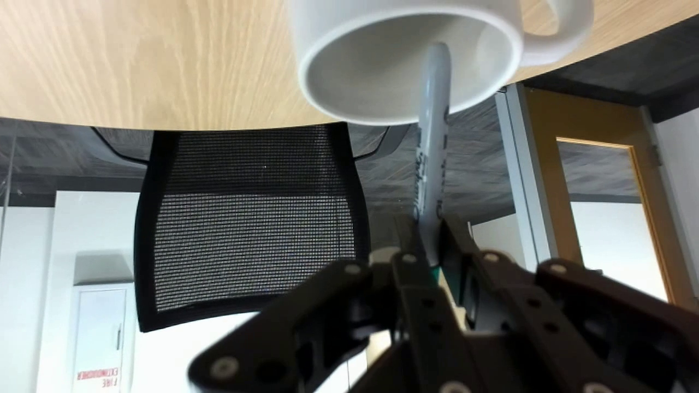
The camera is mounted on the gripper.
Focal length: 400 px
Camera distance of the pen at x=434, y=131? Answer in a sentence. The estimated depth of the pen at x=434, y=131 from the camera is 0.154 meters.
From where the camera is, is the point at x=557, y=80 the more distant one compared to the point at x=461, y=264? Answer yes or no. yes
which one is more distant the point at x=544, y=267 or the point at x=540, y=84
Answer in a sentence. Checking the point at x=544, y=267 against the point at x=540, y=84, the farther from the camera turns out to be the point at x=540, y=84.
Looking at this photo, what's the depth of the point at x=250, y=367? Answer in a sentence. The picture puts the point at x=250, y=367 at a depth of 0.084 meters.
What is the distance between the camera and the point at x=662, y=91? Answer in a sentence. Relative to the camera, the point at x=662, y=91 sits at a depth of 2.210 meters.
